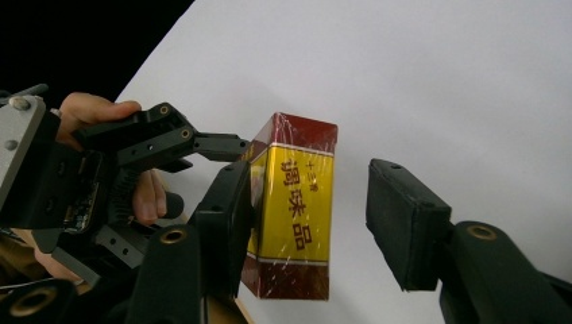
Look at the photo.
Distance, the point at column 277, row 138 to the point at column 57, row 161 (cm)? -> 12.5 cm.
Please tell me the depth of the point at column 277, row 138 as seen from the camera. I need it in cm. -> 10.9 cm.
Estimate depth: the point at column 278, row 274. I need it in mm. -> 103 mm.
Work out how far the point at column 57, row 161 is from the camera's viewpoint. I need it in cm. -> 15.3 cm.
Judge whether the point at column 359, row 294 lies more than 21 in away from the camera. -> No.
